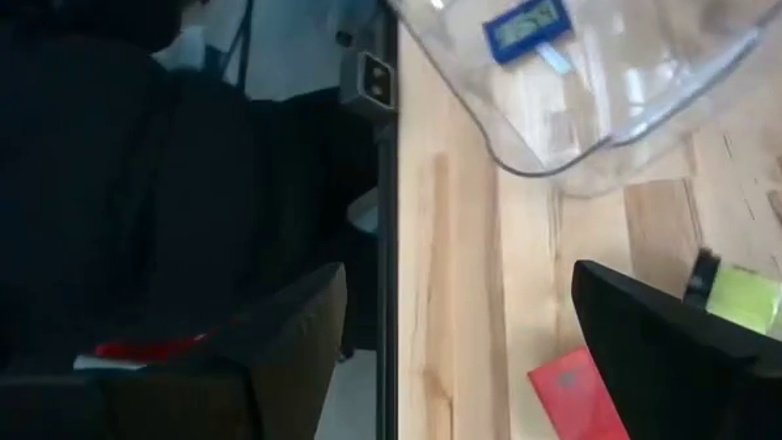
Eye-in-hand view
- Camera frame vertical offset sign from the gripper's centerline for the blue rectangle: Up.
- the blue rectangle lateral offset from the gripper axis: Right by 6 cm.
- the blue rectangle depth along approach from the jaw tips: 26 cm.
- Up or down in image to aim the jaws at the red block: Down.
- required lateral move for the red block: Right.
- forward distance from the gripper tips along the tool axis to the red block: 9 cm.
